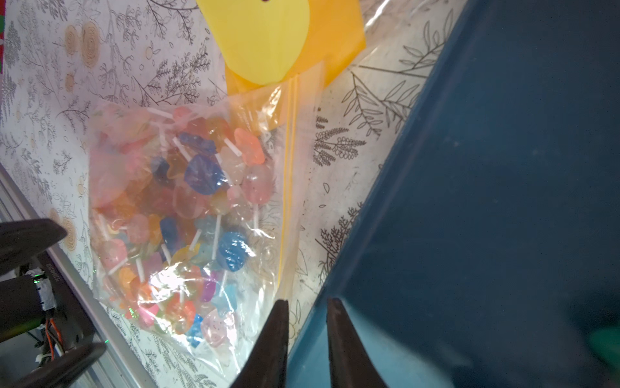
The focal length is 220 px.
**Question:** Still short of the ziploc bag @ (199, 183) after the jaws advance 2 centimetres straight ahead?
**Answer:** Yes.

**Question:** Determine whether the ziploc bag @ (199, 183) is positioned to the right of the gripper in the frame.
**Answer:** No.

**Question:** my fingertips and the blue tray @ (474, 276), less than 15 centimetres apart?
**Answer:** Yes.

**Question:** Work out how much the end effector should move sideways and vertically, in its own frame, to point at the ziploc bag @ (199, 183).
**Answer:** 6.8 centimetres to the left, then 3.0 centimetres up.

